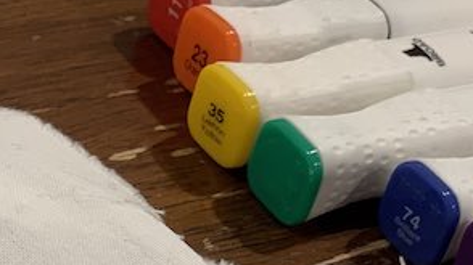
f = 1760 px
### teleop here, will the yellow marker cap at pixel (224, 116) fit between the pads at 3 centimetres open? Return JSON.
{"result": true}

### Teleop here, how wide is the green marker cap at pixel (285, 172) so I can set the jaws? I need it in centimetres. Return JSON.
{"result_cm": 1.3}

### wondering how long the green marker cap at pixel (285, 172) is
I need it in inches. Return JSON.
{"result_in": 0.8}

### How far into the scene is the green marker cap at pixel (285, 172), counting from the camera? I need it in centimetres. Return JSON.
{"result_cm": 32.0}

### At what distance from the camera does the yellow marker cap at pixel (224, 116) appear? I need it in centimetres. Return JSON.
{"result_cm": 33.1}

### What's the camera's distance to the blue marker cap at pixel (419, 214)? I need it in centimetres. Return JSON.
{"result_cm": 31.7}

